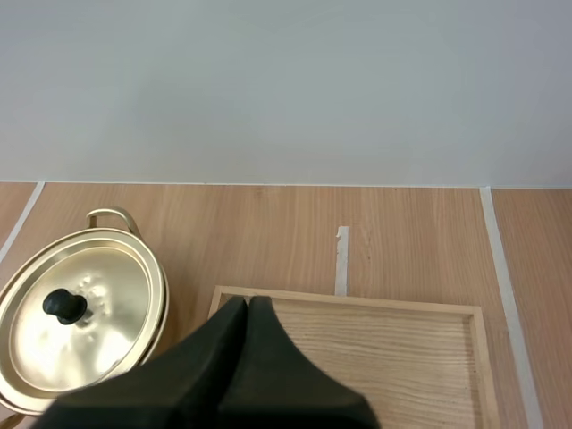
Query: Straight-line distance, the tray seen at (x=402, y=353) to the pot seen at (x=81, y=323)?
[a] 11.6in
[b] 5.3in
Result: [a] 11.6in
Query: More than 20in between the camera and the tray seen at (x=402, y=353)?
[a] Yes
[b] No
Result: [b] No
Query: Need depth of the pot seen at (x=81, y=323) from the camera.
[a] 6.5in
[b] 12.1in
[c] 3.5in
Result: [b] 12.1in
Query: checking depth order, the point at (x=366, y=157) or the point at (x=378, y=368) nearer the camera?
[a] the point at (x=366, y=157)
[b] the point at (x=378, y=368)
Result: [b] the point at (x=378, y=368)
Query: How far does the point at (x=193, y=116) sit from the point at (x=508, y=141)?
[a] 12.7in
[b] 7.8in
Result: [a] 12.7in
